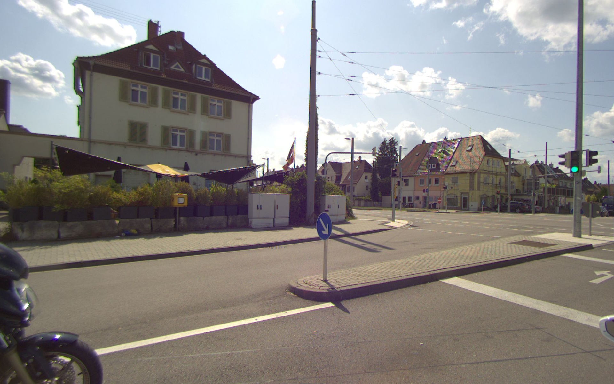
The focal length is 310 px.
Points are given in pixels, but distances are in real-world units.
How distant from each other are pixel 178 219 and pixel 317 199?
7.74m

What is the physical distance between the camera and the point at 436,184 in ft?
187

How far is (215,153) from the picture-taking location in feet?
92.7

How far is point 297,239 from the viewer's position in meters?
10.9

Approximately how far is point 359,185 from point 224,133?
170ft

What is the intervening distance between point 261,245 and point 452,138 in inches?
2318

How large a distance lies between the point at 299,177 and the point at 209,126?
15.2 meters

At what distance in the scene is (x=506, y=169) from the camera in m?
46.9

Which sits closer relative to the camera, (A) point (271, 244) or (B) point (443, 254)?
(B) point (443, 254)

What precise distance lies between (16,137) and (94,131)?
14.4ft

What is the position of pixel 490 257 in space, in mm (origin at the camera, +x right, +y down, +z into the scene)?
(3915, 1312, 6826)

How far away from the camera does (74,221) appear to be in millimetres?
10039

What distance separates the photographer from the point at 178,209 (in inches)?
481

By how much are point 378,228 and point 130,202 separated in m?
10.1

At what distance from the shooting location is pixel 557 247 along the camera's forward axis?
27.7 feet

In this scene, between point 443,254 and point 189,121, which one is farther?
point 189,121

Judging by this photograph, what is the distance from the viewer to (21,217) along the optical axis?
9.64 meters

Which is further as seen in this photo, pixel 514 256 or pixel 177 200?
pixel 177 200

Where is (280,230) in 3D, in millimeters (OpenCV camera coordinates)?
(-1112, 1366, 12238)

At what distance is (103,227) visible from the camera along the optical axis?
34.6 ft

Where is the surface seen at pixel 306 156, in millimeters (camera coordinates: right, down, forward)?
(-143, -1832, 15769)

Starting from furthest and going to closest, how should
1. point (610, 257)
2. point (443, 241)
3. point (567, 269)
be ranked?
point (443, 241)
point (610, 257)
point (567, 269)

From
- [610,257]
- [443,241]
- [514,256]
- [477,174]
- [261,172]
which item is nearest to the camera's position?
[514,256]
